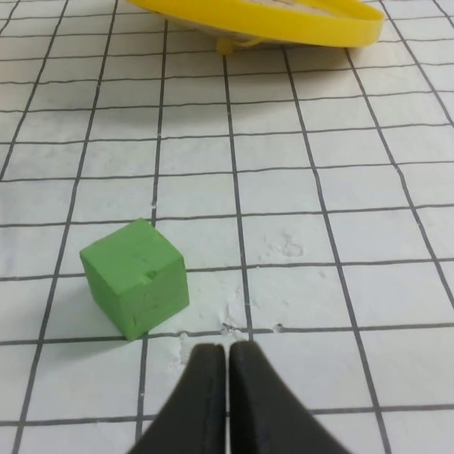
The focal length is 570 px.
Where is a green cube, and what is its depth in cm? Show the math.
Location: (134, 268)
Edges: (110, 234), (165, 320)
Size in the image = sqrt((165 - 110)**2 + (320 - 234)**2) = 102 px
True size ~ 4.7 cm
Distance = focal length * true size / size in the image = 570 * 4.7 / 102 = 26.3 cm
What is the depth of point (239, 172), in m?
0.35
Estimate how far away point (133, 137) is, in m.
0.38
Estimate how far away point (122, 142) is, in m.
0.38
